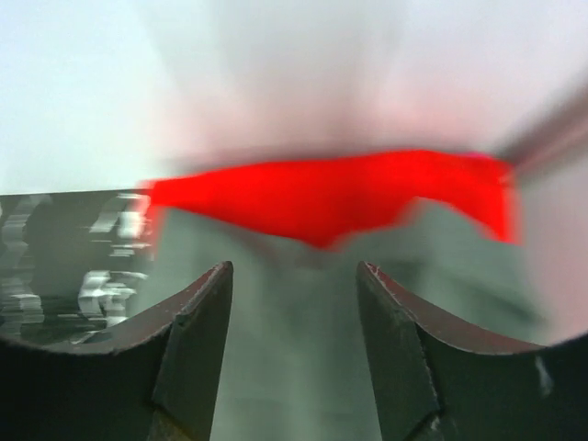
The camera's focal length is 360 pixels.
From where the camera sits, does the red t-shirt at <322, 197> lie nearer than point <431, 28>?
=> Nope.
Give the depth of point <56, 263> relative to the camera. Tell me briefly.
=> The camera is 0.289 metres from point <56, 263>.
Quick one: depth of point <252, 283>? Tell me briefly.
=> Estimated at 0.195 metres.
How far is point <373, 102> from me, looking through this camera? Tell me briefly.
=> About 0.203 metres.
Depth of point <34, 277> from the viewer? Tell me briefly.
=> Maybe 0.285 metres.
